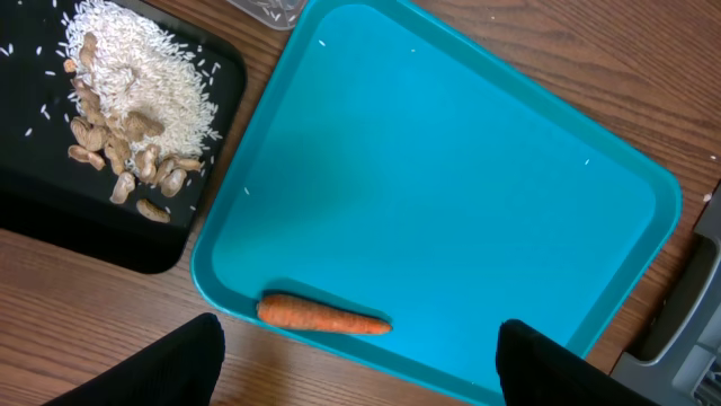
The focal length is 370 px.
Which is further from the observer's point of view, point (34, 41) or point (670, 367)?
point (670, 367)

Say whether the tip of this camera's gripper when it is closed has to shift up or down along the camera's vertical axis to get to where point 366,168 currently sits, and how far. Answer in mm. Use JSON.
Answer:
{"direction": "up", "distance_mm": 65}

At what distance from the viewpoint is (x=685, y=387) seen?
35.9 cm

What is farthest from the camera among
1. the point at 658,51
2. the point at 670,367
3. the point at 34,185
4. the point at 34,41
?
the point at 670,367

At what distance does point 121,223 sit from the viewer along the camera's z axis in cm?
30.6

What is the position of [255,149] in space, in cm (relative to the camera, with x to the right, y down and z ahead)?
(-8.9, -4.5, 30.6)

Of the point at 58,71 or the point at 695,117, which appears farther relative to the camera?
the point at 695,117

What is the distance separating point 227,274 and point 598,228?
1.217 ft

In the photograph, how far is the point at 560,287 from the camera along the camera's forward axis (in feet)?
1.264

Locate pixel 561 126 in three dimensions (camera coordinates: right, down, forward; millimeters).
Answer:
(187, -72, 340)

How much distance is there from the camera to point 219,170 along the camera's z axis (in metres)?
0.308

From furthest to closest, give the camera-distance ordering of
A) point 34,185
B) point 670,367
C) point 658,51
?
point 670,367 → point 658,51 → point 34,185

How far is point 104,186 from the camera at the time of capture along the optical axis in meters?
0.296

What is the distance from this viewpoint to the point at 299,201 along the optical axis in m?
0.325

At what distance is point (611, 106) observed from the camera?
0.342m

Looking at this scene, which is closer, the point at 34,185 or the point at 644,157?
the point at 34,185

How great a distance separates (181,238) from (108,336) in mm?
120

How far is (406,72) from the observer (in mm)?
309

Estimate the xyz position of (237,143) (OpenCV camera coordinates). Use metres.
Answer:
(-0.104, -0.050, 0.307)

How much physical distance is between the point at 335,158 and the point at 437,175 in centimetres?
9.5

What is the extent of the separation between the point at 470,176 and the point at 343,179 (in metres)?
0.119

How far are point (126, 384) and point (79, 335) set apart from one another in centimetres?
35.6

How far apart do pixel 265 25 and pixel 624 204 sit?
0.382 meters

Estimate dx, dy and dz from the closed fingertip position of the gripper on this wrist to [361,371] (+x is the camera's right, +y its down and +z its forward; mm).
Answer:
(0, 141, 284)

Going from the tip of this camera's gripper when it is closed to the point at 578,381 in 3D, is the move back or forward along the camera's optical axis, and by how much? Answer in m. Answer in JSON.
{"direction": "back", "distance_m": 0.033}

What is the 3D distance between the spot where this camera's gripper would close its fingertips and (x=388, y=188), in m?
0.243

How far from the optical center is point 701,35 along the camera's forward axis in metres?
0.337
